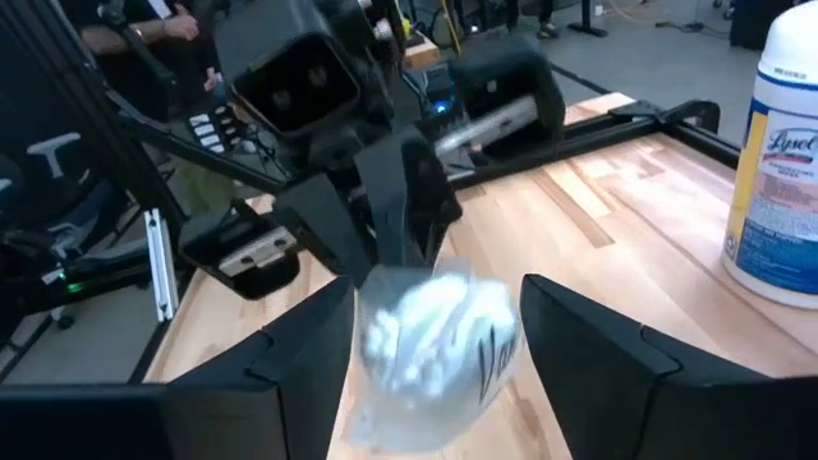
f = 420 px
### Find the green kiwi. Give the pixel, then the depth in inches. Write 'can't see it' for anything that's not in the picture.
can't see it

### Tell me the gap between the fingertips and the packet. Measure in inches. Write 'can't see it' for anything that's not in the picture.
About 0.4 inches

